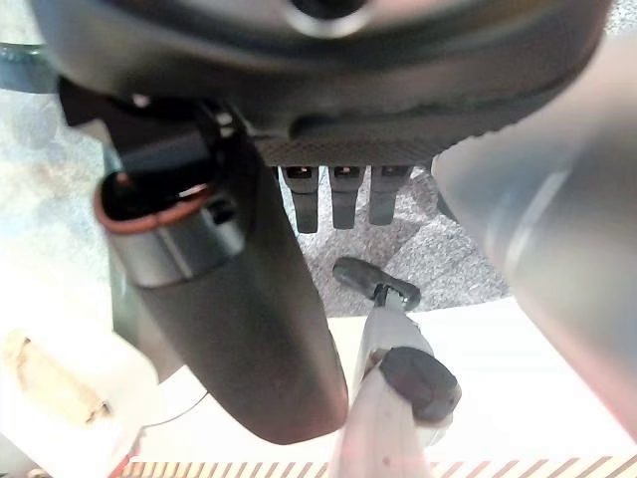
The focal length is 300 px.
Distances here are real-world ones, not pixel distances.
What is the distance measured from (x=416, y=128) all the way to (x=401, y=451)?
28.3 centimetres

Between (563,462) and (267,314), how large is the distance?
962mm

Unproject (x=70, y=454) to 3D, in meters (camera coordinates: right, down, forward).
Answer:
(-0.396, 0.332, 0.477)

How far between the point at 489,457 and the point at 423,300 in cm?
43.8

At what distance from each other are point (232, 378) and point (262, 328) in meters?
0.020

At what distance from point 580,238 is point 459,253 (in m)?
0.507

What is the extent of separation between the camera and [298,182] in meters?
0.122

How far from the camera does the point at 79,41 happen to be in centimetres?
4.5

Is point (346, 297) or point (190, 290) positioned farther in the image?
point (346, 297)

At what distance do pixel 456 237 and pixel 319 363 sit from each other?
0.591m

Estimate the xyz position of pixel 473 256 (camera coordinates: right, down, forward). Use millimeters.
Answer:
(316, 18, 615)

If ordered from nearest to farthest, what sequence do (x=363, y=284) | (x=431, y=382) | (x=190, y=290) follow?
(x=190, y=290) → (x=431, y=382) → (x=363, y=284)

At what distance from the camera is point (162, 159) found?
60mm

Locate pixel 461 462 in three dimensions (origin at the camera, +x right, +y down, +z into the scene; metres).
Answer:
(0.360, 0.539, 0.755)

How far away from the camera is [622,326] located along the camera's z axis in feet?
0.389

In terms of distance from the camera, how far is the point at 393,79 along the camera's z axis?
50 mm

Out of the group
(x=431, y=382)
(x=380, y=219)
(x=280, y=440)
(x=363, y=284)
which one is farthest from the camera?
(x=363, y=284)

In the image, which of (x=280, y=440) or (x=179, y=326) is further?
(x=280, y=440)

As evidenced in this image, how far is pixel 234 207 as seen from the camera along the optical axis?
0.219 ft

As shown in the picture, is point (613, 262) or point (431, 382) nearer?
point (613, 262)

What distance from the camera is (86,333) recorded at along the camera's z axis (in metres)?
0.406

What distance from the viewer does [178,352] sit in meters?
0.082

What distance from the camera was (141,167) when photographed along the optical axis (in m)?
0.061
